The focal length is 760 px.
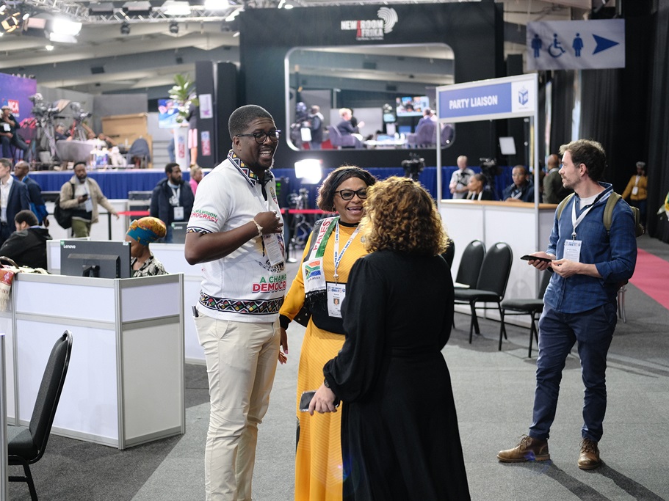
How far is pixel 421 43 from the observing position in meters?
14.3

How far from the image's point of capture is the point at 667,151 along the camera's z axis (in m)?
13.8

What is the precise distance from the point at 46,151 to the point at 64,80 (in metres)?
8.85

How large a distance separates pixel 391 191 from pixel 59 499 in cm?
223

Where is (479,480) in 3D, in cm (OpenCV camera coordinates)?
(67, 106, 350)

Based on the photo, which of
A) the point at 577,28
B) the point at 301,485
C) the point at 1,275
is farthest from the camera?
the point at 577,28

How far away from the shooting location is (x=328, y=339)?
2.60 metres

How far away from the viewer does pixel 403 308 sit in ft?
6.49

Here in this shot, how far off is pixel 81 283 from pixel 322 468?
2.00 m

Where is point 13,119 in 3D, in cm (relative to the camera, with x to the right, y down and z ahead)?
(-689, -281, 1623)

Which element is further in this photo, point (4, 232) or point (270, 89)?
point (270, 89)

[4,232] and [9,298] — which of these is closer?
[9,298]

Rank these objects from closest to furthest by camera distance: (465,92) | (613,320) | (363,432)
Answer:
(363,432) → (613,320) → (465,92)

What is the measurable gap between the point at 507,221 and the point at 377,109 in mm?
16781

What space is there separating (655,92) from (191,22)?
12.6 meters

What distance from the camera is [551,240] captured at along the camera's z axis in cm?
385

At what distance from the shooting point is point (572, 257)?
11.9ft

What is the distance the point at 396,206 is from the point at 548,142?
91.0 ft

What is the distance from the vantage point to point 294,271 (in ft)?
36.8

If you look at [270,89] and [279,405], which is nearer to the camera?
[279,405]

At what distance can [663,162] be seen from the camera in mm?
14322

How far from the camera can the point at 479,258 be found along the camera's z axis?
6988mm

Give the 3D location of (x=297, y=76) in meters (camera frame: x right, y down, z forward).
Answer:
(-1.26, -5.97, 25.98)
